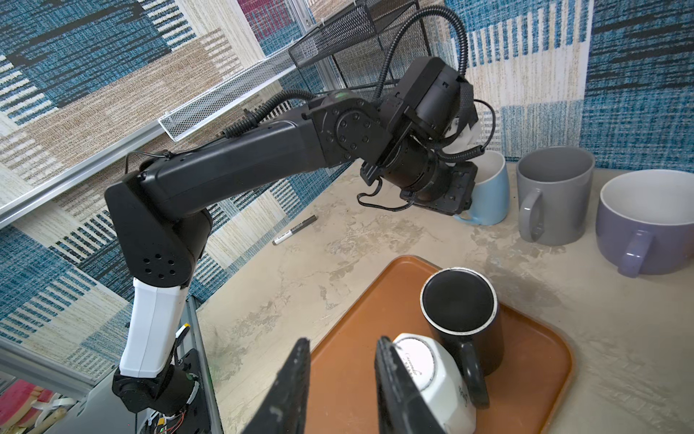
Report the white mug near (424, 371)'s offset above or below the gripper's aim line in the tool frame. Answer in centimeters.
down by 13.4
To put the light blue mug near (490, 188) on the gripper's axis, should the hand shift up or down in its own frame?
down
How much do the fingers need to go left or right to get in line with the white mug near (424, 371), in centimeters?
right by 7.6
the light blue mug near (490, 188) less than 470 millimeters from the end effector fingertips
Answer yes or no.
yes
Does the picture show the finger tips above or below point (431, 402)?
above
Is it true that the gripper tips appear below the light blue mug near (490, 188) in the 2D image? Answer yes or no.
yes
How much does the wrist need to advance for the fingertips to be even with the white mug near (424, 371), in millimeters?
76
